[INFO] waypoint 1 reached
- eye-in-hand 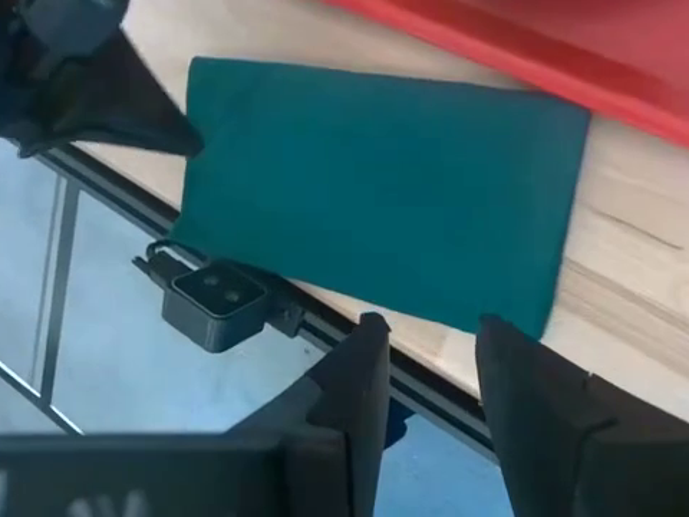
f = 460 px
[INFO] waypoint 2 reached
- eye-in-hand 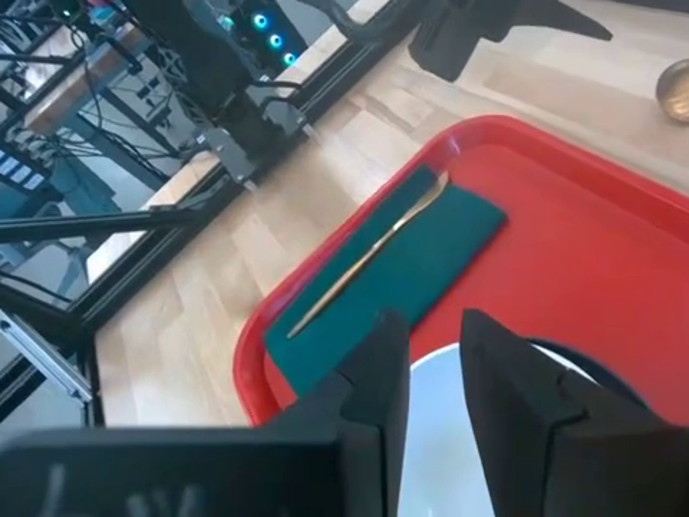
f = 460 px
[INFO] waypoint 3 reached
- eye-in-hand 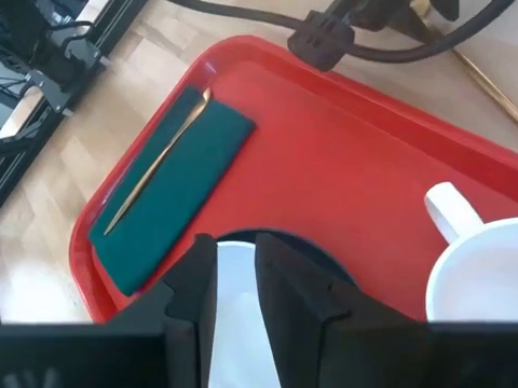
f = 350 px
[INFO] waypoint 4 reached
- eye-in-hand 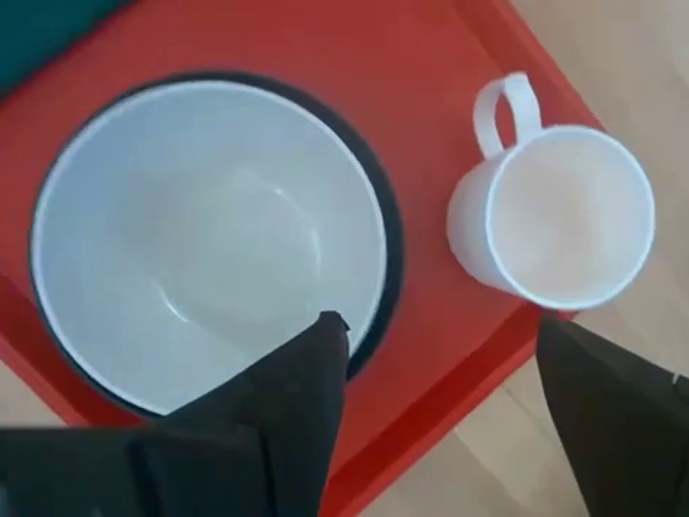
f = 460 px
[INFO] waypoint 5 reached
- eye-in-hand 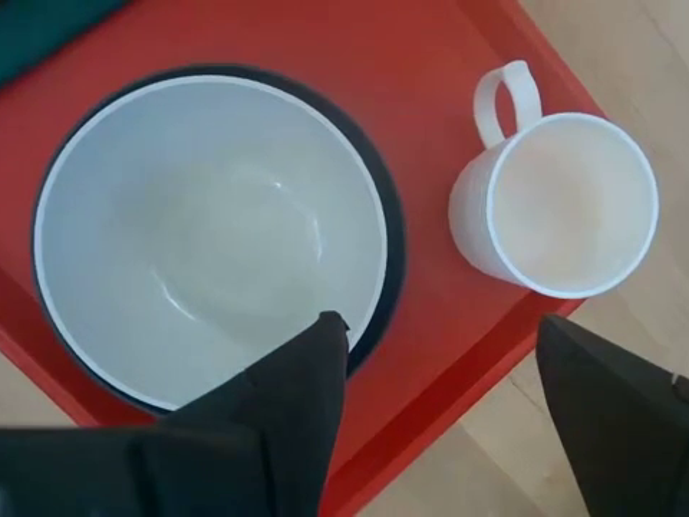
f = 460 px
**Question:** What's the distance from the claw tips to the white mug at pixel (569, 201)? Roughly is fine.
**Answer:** Around 169 mm

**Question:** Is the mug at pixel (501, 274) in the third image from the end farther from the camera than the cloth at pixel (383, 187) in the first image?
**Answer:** No

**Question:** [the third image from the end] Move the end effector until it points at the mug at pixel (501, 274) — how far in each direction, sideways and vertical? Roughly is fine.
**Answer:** Right: 136 mm and down: 43 mm

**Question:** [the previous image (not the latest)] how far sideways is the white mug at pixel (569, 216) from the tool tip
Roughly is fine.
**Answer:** Right: 82 mm

